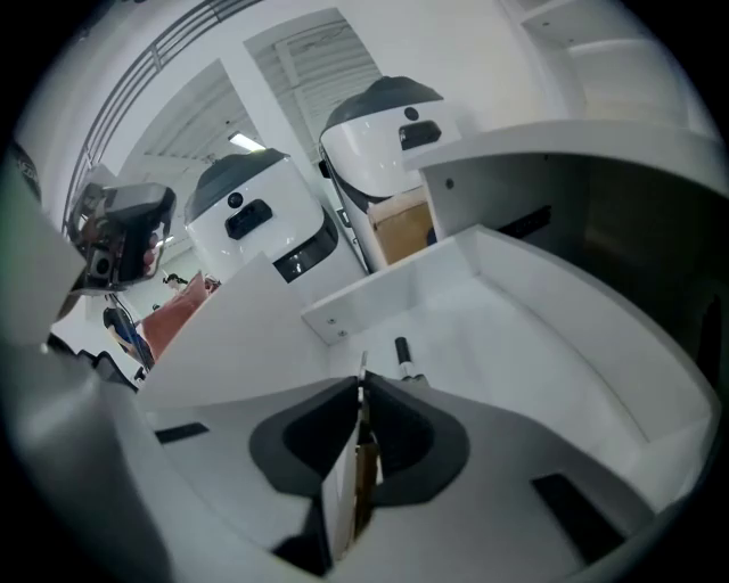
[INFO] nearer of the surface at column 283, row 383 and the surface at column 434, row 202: the surface at column 283, row 383
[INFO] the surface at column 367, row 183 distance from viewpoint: 537 mm
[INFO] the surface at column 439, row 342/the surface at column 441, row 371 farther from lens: the surface at column 439, row 342
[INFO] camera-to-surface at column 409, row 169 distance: 181 mm
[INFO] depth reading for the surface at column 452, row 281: 255 mm
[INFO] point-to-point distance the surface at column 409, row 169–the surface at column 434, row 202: 57 mm
